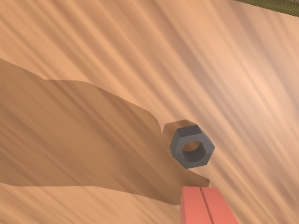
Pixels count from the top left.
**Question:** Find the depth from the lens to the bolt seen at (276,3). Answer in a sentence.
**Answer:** The camera is separated from the bolt seen at (276,3) by 0.072 m.

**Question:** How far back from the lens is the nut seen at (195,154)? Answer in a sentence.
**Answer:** The camera sees the nut seen at (195,154) at a depth of 0.096 m.

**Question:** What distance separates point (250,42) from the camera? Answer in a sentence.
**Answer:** The camera depth at point (250,42) is 0.083 m.

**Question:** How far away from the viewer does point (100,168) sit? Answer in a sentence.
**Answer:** The z-distance from the camera to point (100,168) is 0.101 m.

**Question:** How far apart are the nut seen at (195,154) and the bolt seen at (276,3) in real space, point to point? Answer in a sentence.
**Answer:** The real-world distance between the nut seen at (195,154) and the bolt seen at (276,3) is approximately 0.066 m.

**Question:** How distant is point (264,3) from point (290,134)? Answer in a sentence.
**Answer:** The straight-line distance between point (290,134) and point (264,3) is 0.061 m.

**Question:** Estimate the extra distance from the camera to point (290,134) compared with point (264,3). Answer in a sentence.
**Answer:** Depth-wise, point (290,134) exceeds point (264,3) by 0.027 m.

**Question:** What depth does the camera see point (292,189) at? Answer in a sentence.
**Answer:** The distance between the camera and point (292,189) comes out to 0.112 m.

